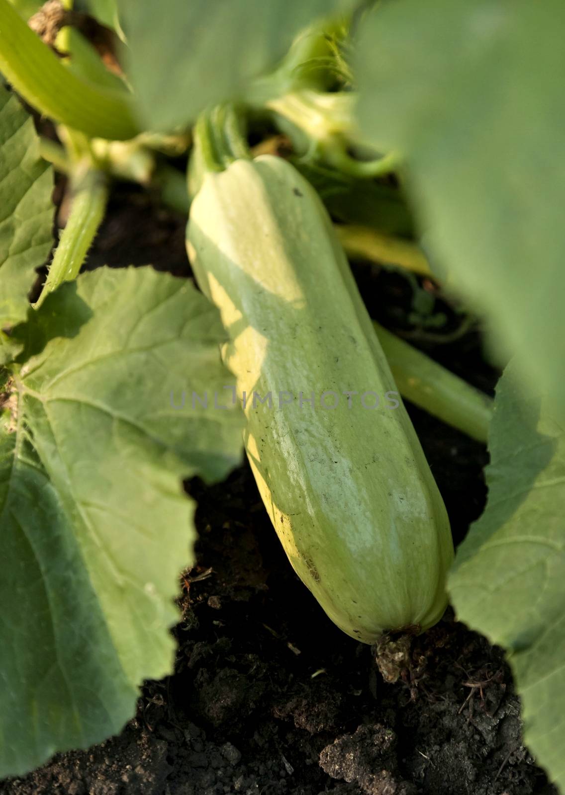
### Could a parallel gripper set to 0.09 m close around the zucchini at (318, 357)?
yes

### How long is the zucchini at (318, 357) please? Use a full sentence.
At its longest, the zucchini at (318, 357) measures roughly 0.219 m.

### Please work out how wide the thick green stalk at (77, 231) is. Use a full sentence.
A gripper closing on the thick green stalk at (77, 231) needs an opening of about 0.015 m.

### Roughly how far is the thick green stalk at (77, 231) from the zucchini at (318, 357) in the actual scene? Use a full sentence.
The thick green stalk at (77, 231) and the zucchini at (318, 357) are 0.153 m apart.

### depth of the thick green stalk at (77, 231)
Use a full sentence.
The camera's distance to the thick green stalk at (77, 231) comes out to 0.603 m.

